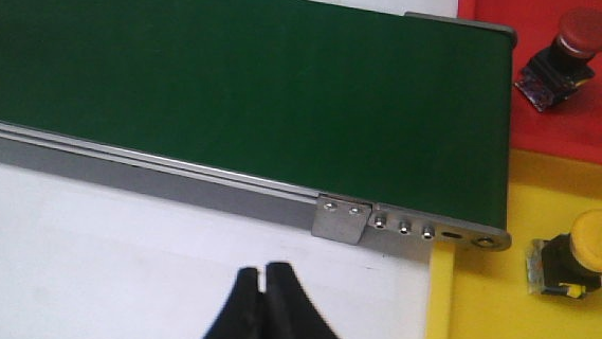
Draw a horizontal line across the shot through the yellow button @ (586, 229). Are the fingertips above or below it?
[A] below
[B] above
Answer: A
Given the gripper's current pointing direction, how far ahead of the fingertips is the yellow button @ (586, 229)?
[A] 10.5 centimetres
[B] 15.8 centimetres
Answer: B
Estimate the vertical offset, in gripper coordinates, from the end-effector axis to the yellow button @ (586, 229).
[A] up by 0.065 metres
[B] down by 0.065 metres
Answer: B
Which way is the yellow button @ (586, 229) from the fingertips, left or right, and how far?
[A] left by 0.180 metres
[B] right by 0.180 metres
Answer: B
